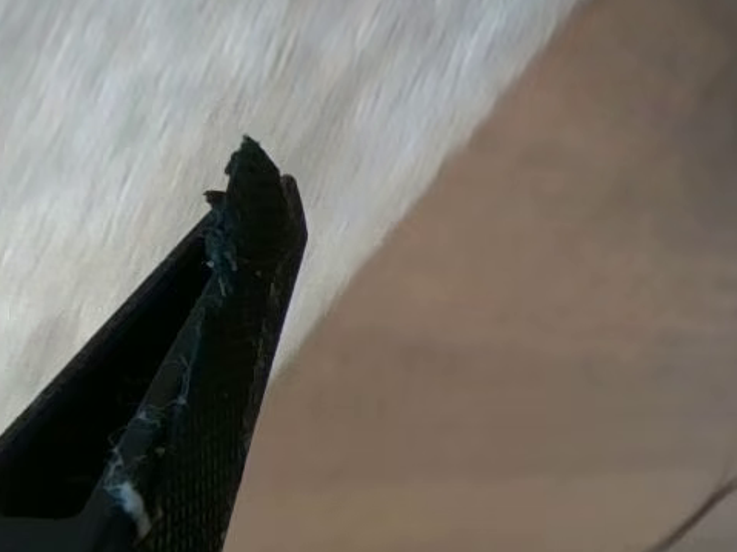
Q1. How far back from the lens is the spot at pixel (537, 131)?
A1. Looks like 0.427 m.

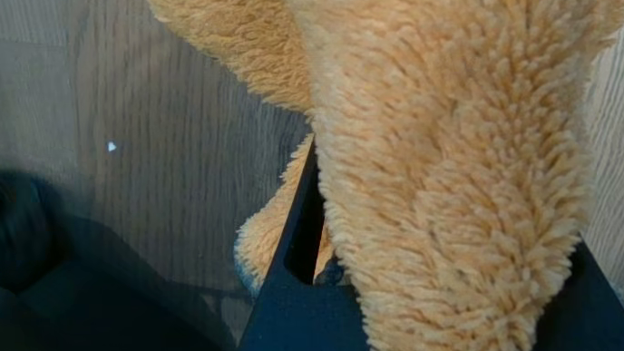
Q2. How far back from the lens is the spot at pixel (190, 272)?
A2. Looks like 0.538 m.

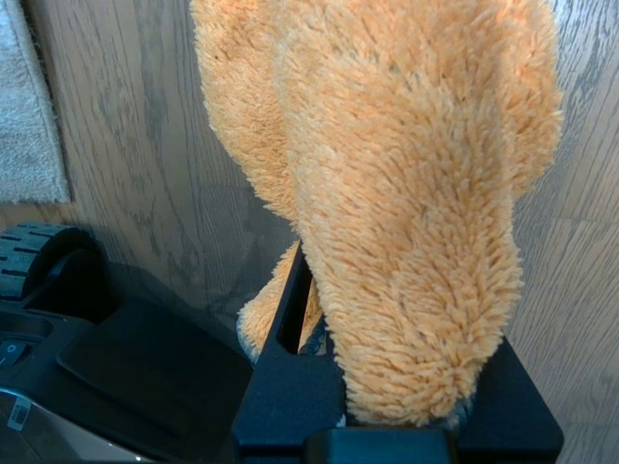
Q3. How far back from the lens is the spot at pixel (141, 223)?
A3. Looks like 0.502 m.

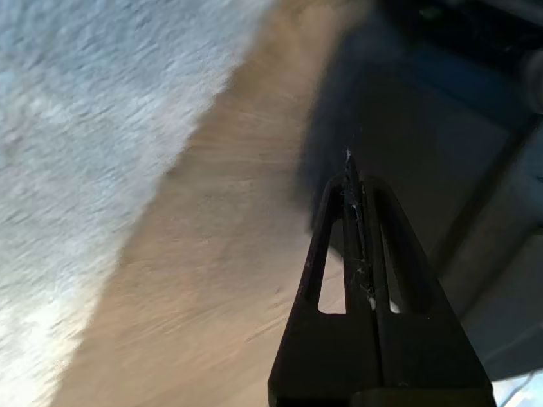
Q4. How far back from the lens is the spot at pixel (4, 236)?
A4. Looks like 0.208 m.

